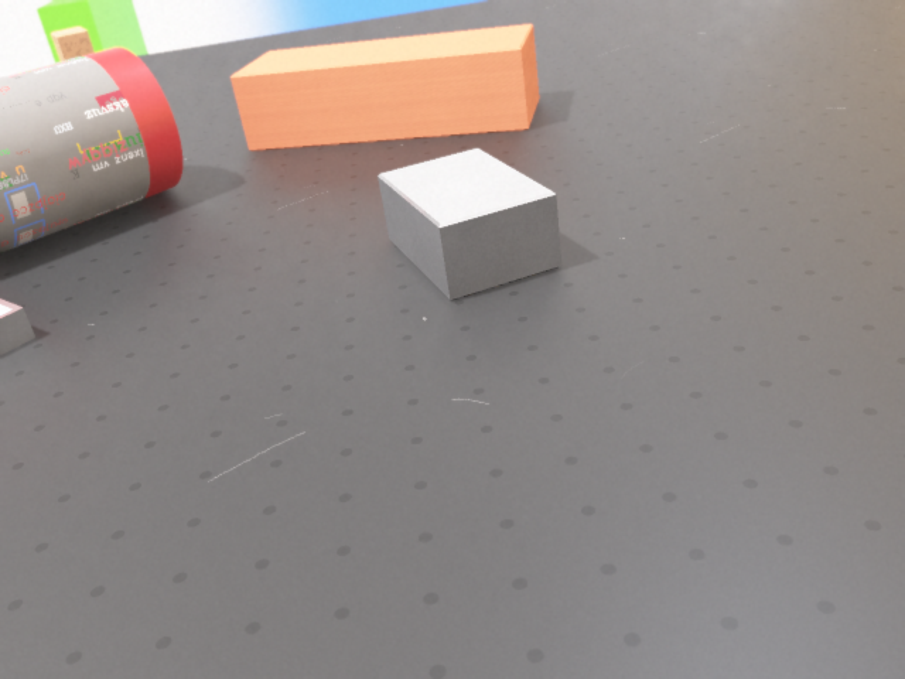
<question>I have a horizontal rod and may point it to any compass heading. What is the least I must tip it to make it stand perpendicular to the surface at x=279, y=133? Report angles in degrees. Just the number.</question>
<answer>0</answer>
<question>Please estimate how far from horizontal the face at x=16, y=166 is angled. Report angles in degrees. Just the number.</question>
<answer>80</answer>
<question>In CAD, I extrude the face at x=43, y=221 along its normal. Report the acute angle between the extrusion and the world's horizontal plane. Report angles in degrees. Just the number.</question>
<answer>40</answer>
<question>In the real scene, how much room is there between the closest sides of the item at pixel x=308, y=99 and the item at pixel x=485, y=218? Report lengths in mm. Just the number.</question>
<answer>92</answer>
